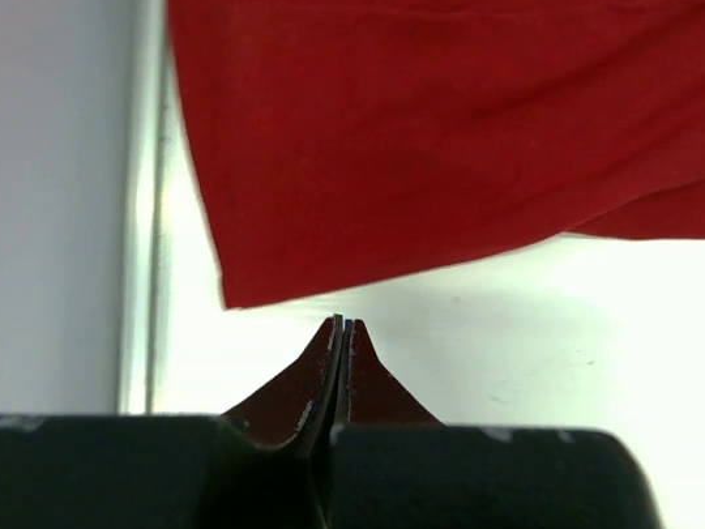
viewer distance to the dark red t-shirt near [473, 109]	255mm
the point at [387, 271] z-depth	263mm
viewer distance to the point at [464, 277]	263mm
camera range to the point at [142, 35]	294mm
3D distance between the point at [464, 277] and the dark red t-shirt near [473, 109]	85mm
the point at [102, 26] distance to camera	278mm
